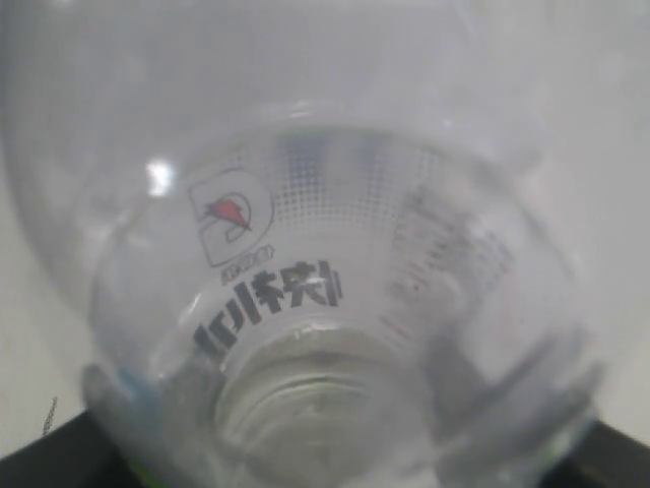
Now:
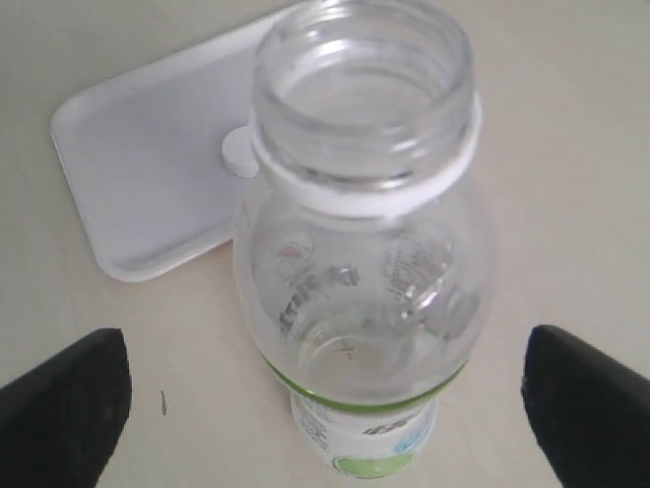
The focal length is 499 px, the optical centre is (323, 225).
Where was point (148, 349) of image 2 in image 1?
[66, 321]
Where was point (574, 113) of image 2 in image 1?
out of view
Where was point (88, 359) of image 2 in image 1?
on the gripper
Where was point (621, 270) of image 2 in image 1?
out of view
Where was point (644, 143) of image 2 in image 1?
out of view
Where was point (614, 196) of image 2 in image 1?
out of view
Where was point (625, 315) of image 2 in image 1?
out of view
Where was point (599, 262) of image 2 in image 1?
out of view
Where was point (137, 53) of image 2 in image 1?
out of view
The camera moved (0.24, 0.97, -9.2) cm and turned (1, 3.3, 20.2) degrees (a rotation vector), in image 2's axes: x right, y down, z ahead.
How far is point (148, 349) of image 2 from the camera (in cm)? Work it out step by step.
Match in image 1: (66, 321)
Lens distortion: small
With the camera's turn undone = (66, 321) rotated by (-1, -3.3, -20.2) degrees = (81, 424)
Shift in y = 424 - 349 = 75 px
Pixels from centre = 424 - 225 = 199 px
Depth = (focal length × move down - pixels from centre × move ahead) / shift = (499 × 0.97 - 199 × (-9.2)) / 75 = (484.03 - (-1830.8)) / 75 = 2314.83 / 75 = 30.9 cm
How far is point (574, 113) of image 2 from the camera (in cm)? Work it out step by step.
Match in image 1: out of view, so can't triangulate
Depth by eye ≈ 38.1 cm
